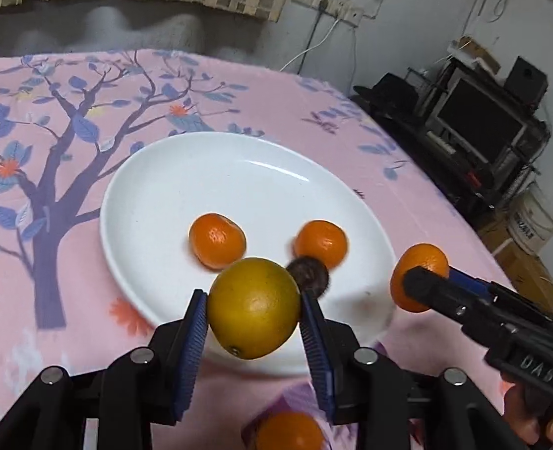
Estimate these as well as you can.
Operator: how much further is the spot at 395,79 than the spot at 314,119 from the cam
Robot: 579 millimeters
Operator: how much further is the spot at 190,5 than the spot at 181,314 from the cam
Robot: 580 millimeters
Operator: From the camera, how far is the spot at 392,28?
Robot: 1109 millimeters
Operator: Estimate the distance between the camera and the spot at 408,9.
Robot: 1050 millimeters
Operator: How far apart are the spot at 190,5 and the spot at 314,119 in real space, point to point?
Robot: 660 millimeters
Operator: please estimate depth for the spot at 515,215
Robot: 1065 millimeters
